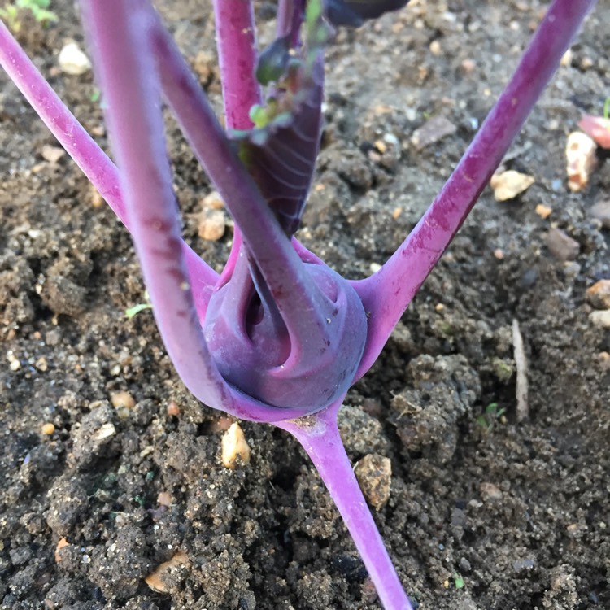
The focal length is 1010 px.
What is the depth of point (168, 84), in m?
0.274
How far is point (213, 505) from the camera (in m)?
0.399
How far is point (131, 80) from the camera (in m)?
0.248
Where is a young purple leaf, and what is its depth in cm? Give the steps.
Location: (288, 122)
Endpoints: (286, 234), (309, 3)
Apparent span = √((309 - 286)² + (234 - 3)²) = 232 px
Real span ≈ 6.5 cm
Depth = focal length · real span / apparent span = 1010 · 6.5 / 232 = 28.3 cm
